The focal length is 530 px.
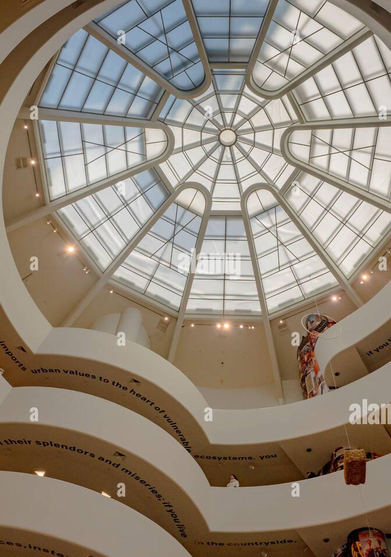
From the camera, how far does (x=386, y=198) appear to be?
21.1 meters

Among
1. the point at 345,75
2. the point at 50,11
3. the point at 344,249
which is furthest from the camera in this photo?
the point at 344,249

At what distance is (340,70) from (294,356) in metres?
12.6

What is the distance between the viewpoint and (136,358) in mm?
18545

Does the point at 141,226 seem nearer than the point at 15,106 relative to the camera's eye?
No

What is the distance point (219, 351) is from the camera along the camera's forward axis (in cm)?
2560

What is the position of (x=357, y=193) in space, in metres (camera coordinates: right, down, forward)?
(6.39, -3.35, 20.85)

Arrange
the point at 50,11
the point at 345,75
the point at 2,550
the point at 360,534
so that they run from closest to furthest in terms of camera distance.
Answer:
the point at 50,11, the point at 2,550, the point at 360,534, the point at 345,75

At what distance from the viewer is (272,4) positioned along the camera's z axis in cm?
1754

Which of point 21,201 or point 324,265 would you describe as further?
point 324,265

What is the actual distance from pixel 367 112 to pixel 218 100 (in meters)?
5.89

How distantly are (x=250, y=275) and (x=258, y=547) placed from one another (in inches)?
483

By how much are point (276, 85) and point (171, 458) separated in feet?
47.0

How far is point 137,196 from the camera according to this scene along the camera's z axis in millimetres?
23703

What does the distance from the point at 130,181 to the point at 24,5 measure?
12.8 m

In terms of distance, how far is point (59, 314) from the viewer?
2307 centimetres

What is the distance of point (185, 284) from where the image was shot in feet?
83.4

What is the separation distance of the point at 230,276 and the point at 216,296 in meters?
1.17

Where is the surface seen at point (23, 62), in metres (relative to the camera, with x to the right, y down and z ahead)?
(-4.30, -5.41, 13.55)

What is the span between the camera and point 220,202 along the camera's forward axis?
80.1 ft

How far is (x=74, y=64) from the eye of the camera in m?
18.2

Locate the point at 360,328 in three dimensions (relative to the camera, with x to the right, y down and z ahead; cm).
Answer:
(630, 190, 2006)

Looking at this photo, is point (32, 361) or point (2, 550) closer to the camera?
point (2, 550)
